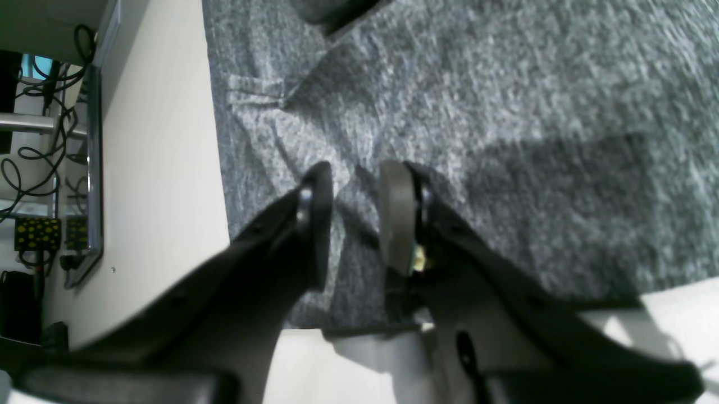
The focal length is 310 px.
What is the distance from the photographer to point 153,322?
2.13 inches

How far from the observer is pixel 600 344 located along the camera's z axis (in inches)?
2.00

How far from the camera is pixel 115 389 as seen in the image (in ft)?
0.13

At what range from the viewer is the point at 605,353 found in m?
0.05

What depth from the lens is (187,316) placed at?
56 millimetres

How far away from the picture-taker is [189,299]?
2.36 inches

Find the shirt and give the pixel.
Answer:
(506, 85)

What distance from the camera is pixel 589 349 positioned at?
49 millimetres

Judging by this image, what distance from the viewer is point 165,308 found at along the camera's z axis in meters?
0.06
